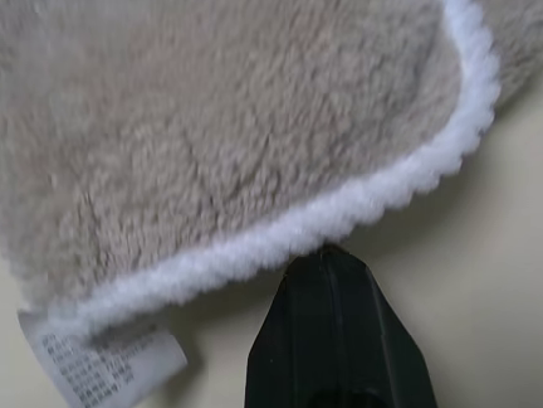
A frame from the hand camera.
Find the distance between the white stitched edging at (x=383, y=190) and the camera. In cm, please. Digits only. 11.5
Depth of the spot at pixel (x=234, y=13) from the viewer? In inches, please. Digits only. 5.4
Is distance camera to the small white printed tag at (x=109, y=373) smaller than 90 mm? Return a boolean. false
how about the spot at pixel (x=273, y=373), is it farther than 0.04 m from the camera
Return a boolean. true
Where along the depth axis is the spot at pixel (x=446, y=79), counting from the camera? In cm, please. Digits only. 12.4
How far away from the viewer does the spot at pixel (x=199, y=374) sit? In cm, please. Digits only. 13.8
